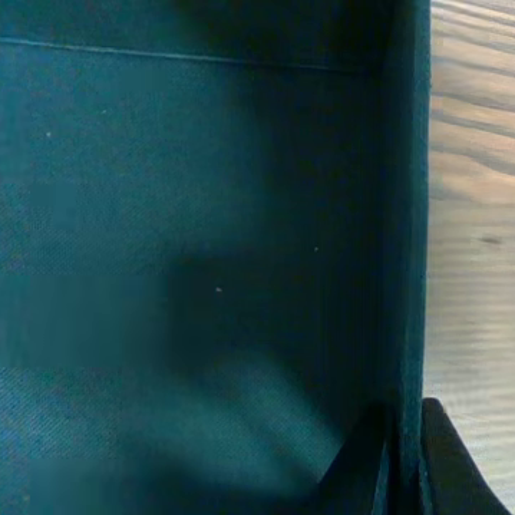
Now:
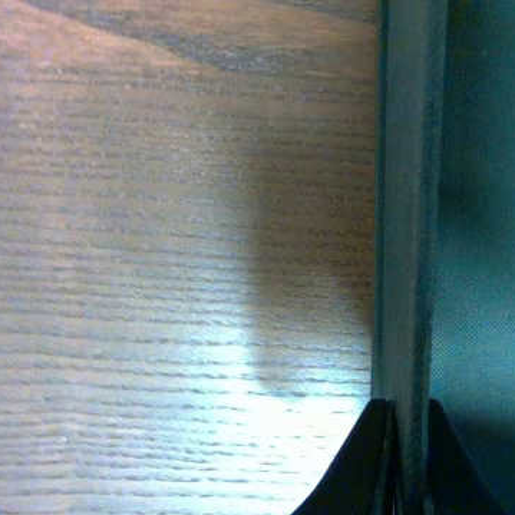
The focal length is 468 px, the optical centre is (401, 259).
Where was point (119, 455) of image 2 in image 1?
out of view
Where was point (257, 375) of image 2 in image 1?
out of view
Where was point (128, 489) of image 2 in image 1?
out of view
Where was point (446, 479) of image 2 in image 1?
on the gripper
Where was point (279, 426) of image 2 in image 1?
out of view
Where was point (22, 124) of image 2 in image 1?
out of view
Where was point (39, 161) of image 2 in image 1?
out of view
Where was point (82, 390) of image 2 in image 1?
out of view
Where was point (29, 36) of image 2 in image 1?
out of view
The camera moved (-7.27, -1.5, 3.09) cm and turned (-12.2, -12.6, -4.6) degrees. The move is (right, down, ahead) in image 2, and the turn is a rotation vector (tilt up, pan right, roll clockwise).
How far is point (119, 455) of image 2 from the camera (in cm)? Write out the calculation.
Same point in image 1: out of view, so can't triangulate
Estimated depth ≈ 13.4 cm
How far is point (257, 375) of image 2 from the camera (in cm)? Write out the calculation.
Same point in image 1: out of view, so can't triangulate
Estimated depth ≈ 13.6 cm
